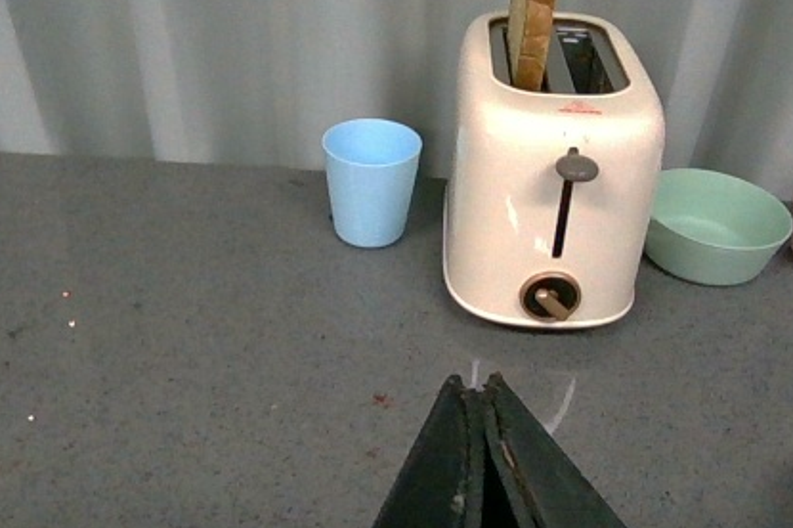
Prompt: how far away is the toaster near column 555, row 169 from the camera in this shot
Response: 453 mm, roughly.

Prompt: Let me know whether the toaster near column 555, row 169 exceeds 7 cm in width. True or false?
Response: true

